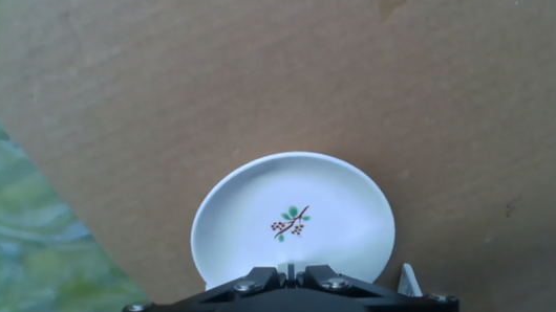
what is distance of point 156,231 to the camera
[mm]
259 mm

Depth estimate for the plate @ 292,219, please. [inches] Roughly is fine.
9 in

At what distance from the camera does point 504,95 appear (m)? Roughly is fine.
0.22 m

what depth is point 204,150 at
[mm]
235 mm

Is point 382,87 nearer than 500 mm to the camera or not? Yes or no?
yes

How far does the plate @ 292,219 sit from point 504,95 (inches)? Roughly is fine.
5 in

